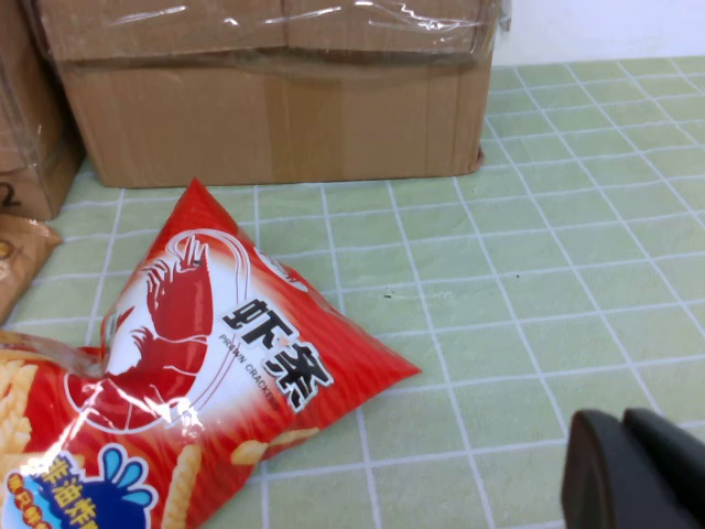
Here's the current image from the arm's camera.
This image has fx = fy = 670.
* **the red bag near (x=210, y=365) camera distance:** 0.283 m.
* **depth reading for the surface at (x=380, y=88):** 0.455 m.
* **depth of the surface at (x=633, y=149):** 0.539 m.
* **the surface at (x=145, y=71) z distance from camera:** 0.440 m.
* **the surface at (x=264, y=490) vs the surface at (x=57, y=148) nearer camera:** The surface at (x=264, y=490).
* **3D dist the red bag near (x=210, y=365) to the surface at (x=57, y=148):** 0.287 m.
